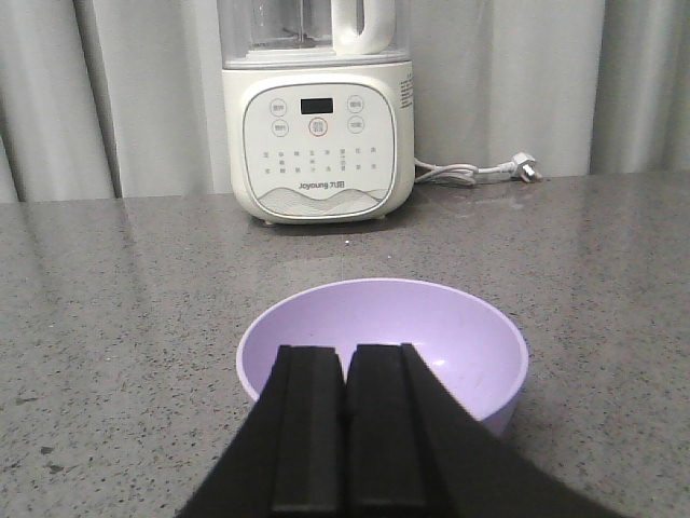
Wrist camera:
The camera's distance to the spot at (181, 27) is greater than its distance to the spot at (555, 212) by 9.0 centimeters.
Along the camera's viewing axis, the spot at (168, 166) is 71.7 centimeters out.
From the lens, the spot at (556, 146) is about 70.9 centimeters away.
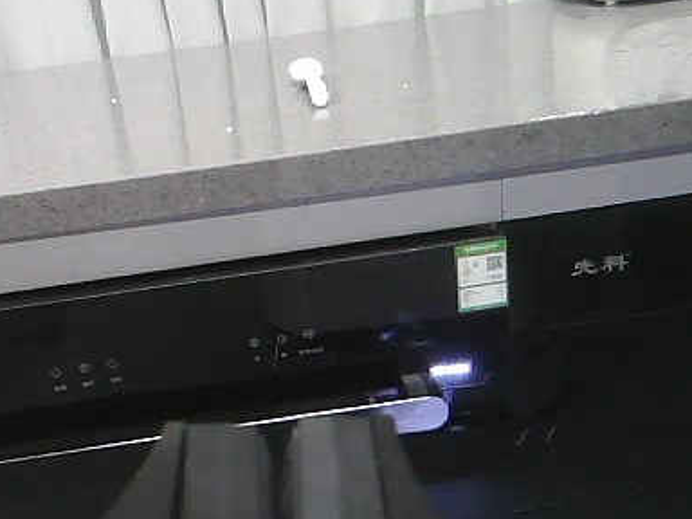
Along the camera's viewing axis, the spot at (130, 231) is 73.9 centimeters out.
From the lens, the spot at (233, 328) is about 77.7 centimeters away.
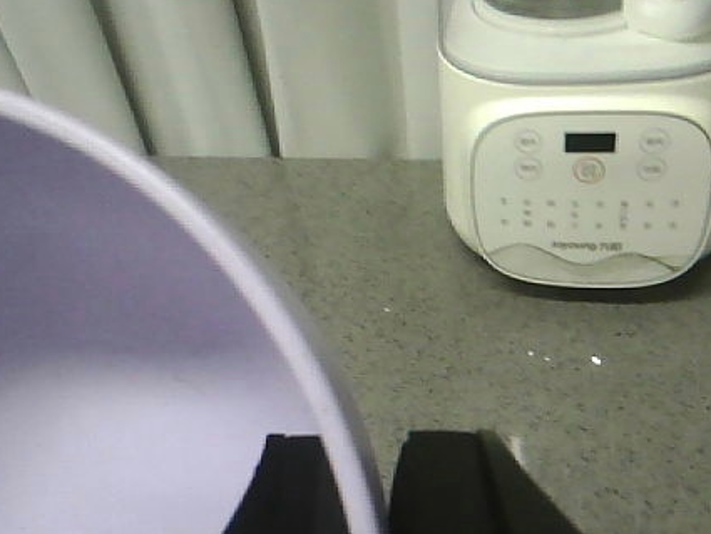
Along the camera's viewing axis, the spot at (337, 133) is 75.7 centimeters out.
From the lens, the spot at (291, 178) is about 75.7 centimeters away.
